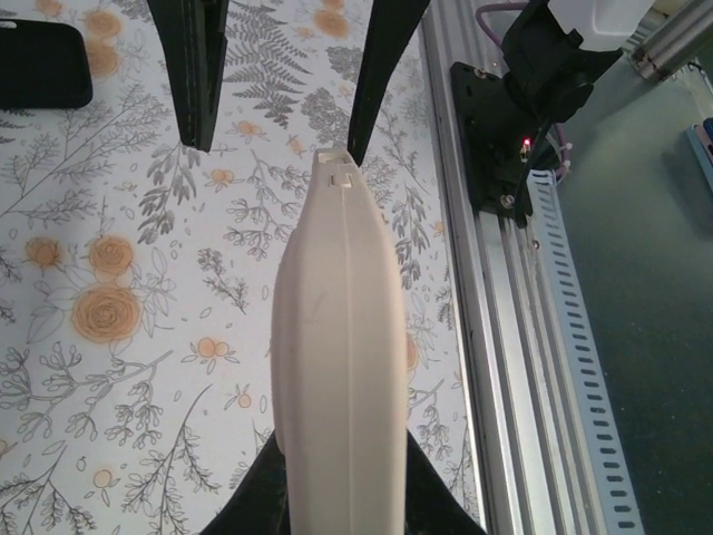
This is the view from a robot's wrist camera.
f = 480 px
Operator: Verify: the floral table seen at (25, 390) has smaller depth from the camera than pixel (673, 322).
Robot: yes
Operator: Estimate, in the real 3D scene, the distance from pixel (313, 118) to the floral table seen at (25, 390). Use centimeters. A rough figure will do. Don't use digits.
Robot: thirty-one centimetres
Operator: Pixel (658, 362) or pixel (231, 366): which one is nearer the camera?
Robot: pixel (231, 366)
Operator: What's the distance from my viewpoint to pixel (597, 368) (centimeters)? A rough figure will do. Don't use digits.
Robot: forty-five centimetres
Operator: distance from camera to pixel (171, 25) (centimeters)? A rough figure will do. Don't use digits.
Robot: fifteen centimetres
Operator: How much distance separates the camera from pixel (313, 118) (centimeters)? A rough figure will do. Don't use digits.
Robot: forty-four centimetres
